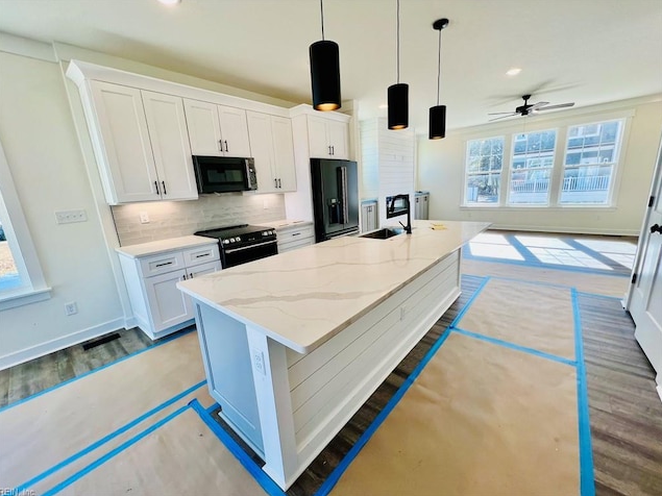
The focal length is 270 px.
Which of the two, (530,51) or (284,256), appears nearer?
(284,256)

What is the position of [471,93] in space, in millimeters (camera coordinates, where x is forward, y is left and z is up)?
(4182, -2193, 2412)

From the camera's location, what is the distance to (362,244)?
229cm

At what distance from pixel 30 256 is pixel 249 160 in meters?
2.20

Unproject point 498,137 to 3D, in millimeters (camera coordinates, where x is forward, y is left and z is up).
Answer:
(6546, -4094, 2706)

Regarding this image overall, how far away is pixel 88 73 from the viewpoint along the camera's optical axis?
2186 millimetres

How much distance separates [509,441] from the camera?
4.82 feet

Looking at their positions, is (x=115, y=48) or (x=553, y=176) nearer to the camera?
(x=115, y=48)

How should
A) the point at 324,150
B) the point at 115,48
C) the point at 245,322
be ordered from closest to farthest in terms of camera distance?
1. the point at 245,322
2. the point at 115,48
3. the point at 324,150

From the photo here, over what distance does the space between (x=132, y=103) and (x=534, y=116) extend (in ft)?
24.0

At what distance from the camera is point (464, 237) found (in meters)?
2.38

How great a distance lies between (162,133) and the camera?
2.64m

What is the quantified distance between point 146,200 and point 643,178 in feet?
27.3

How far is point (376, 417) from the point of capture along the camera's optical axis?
1.65m

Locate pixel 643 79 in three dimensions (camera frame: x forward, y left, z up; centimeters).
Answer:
(396, -461, 248)

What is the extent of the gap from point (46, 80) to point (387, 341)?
3.60 m

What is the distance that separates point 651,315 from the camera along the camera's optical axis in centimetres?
215

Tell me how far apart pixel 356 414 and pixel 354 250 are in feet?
3.62

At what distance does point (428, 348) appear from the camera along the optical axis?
2.28m

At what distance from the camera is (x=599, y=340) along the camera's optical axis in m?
2.31

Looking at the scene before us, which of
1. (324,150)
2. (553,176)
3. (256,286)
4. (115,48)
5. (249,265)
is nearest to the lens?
(256,286)

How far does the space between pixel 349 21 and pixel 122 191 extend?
2487 millimetres

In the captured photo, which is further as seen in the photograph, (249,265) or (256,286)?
(249,265)
